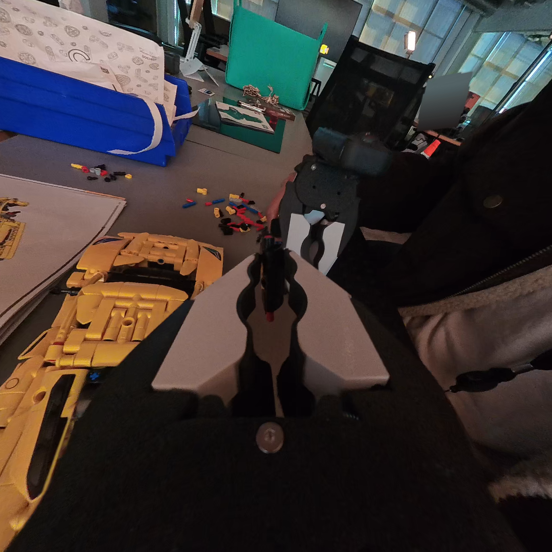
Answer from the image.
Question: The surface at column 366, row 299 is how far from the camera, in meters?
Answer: 0.307 meters

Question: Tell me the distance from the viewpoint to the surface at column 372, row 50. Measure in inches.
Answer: 39.6 inches

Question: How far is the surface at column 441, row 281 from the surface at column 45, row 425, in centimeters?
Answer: 37.1 centimeters

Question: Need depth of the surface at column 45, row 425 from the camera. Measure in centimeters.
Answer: 11.5 centimeters

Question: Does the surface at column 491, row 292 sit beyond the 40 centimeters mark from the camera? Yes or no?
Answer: No

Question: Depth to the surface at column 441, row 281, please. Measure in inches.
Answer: 11.4 inches

